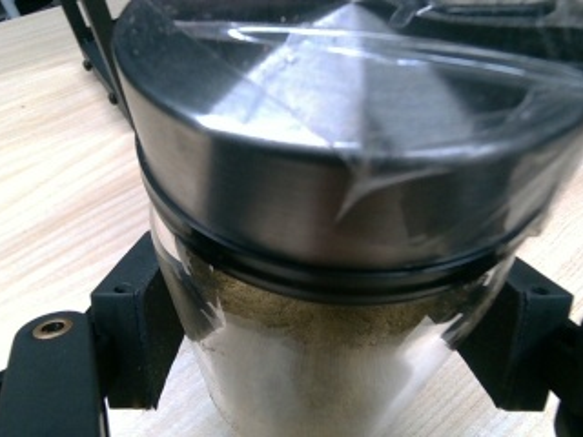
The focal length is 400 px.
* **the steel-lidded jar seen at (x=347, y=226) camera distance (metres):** 0.049
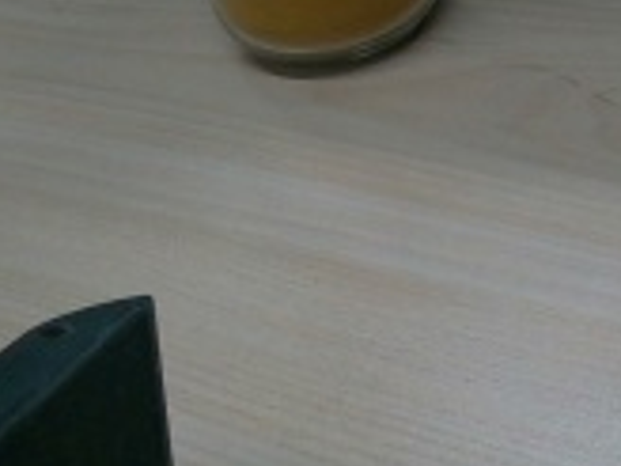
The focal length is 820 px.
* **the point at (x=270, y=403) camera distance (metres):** 0.214
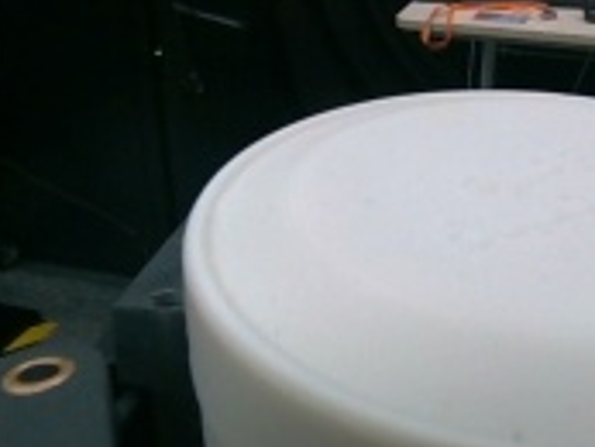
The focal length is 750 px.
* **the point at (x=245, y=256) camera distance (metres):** 0.076
